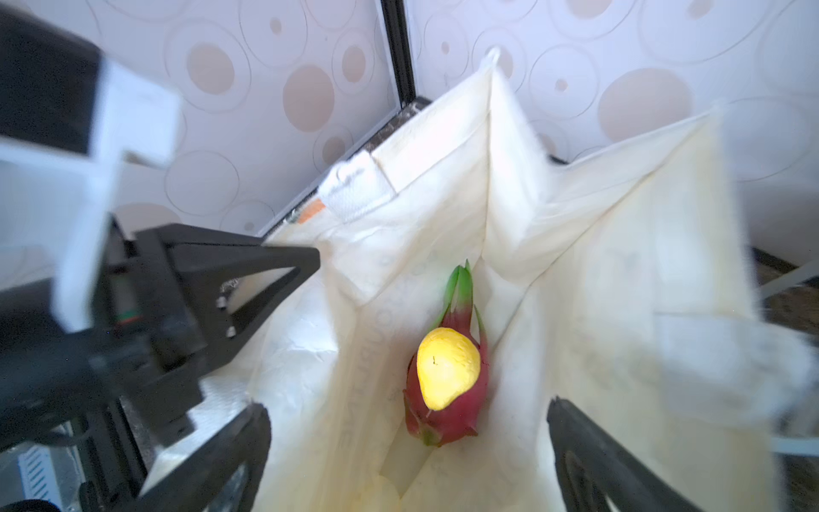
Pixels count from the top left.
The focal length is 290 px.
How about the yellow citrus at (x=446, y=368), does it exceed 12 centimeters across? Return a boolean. False
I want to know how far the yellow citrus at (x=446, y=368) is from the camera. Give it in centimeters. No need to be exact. 23 centimeters
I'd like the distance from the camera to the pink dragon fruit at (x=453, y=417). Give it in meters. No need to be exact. 0.26 meters
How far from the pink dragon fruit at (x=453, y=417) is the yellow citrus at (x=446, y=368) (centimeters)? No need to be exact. 6 centimeters
